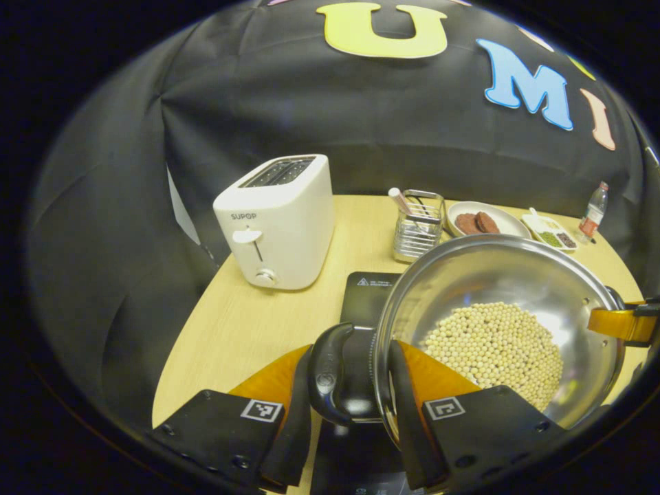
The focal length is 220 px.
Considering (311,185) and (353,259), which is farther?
(353,259)

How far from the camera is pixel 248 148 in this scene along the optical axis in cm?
54.0

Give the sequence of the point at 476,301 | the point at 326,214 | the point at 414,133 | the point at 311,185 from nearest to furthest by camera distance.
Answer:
the point at 476,301 < the point at 311,185 < the point at 326,214 < the point at 414,133

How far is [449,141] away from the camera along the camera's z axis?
451 mm

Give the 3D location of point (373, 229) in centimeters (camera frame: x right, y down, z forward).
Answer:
(9.7, -4.6, 48.2)

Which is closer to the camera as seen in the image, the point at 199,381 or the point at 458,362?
the point at 458,362

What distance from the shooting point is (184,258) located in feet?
1.98

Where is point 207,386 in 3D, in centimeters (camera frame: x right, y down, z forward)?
(-17.6, 21.4, 21.2)

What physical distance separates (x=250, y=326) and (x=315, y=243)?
177mm

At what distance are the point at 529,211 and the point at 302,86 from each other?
2.623 feet

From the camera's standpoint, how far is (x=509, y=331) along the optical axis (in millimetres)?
168

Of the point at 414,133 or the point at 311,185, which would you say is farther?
the point at 414,133

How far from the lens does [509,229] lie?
42.2 centimetres

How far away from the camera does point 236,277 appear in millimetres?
393

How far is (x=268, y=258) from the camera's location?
0.969 feet

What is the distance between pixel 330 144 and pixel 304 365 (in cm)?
55.9

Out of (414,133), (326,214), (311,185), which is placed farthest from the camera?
(414,133)

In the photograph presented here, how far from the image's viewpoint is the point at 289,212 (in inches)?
10.01

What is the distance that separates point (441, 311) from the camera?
0.20m

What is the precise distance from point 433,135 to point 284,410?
0.62 metres

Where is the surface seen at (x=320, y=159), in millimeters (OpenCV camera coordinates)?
(-20, -184, 379)

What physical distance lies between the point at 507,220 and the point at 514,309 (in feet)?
1.29

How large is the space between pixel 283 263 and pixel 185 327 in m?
0.23
